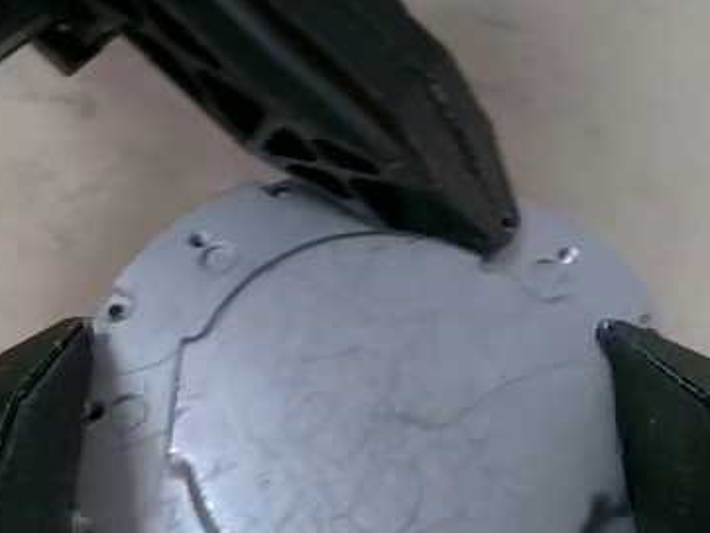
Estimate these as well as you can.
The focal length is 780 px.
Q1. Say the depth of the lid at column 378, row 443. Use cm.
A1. 9.4 centimeters.

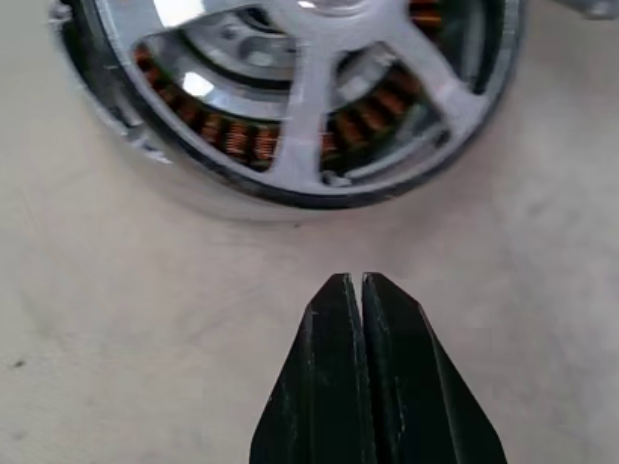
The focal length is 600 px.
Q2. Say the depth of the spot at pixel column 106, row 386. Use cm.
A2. 12.1 centimeters.

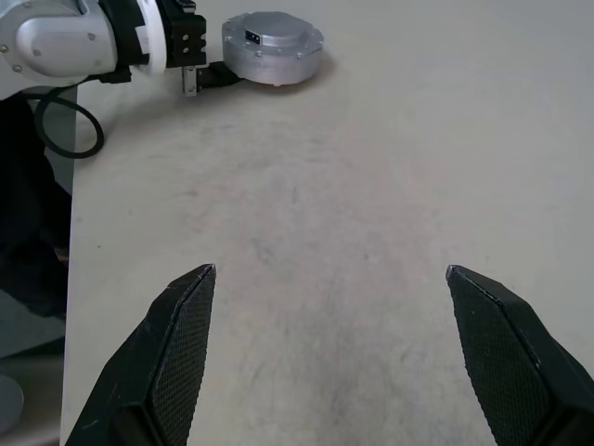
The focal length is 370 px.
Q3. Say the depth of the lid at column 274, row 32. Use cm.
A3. 31.7 centimeters.

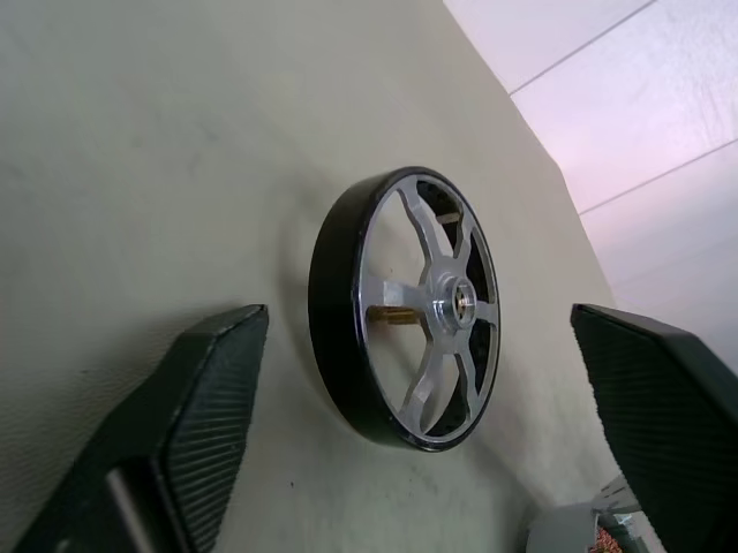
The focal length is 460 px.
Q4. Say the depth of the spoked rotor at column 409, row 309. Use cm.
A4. 11.6 centimeters.

